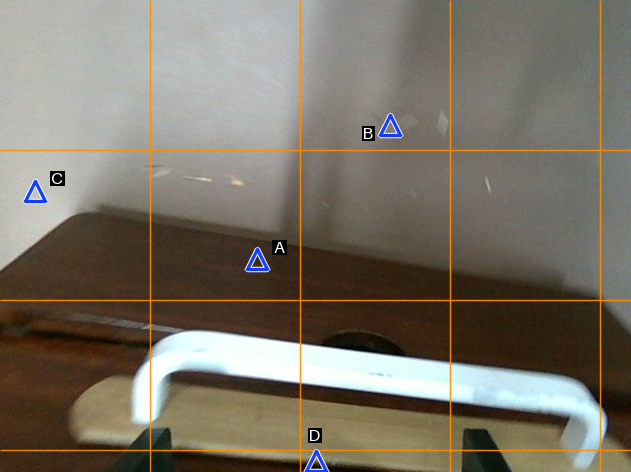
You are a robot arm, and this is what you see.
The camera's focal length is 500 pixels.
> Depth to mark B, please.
Measured from the camera, mark B is 28.1 centimeters away.
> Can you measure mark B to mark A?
In the real scene, mark B and mark A are separated by 10.7 centimeters, point to point.
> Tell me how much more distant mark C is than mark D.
The difference in camera distance, mark C minus mark D, is 14.0 centimeters.
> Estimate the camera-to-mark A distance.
Looking through the camera, mark A is about 28.2 centimeters away.
